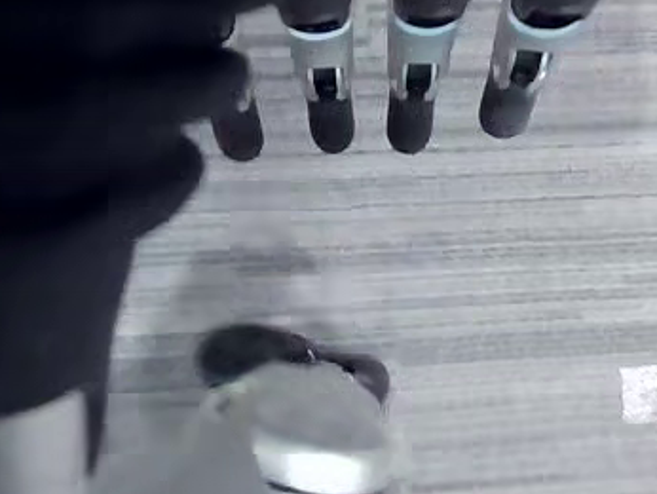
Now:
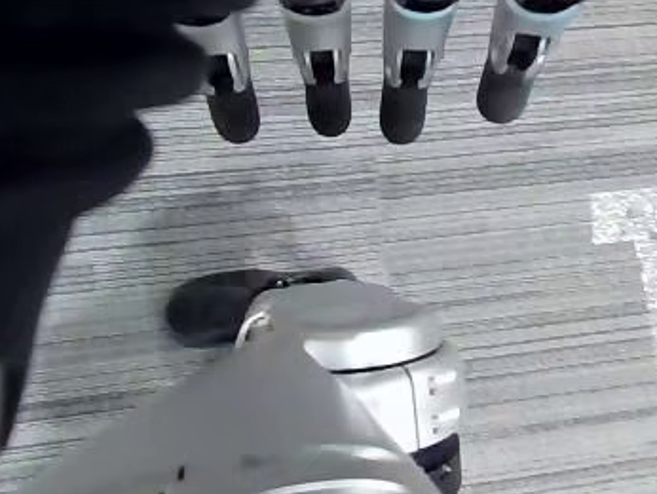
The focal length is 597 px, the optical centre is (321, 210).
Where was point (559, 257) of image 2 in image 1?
[588, 436]
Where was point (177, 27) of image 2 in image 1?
on the gripper
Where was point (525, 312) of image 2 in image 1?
out of view
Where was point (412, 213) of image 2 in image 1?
[432, 381]
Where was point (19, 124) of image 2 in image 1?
on the gripper
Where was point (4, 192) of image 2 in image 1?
on the gripper
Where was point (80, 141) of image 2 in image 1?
on the gripper
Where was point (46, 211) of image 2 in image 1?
on the gripper
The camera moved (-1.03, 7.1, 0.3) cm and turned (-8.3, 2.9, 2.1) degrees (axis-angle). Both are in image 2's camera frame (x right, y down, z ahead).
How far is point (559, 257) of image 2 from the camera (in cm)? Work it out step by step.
Same point in image 1: (588, 436)
Lens distortion: small
Without the rotation = (588, 436) rotated by (8.3, -2.9, -2.1) degrees = (549, 329)
Parallax in y = 329 - 257 = 72 px
Pixels from centre = 329 - 210 = 119 px
Depth = (focal length × move down - pixels from centre × move ahead) / parallax = (597 × 7.1 - 119 × 0.3) / 72 = (4238.7 - 35.7) / 72 = 4203 / 72 = 58.4 cm
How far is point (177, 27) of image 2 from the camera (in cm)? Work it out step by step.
Same point in image 1: it moves with the camera, so can't triangulate
Depth ≈ 7.4 cm
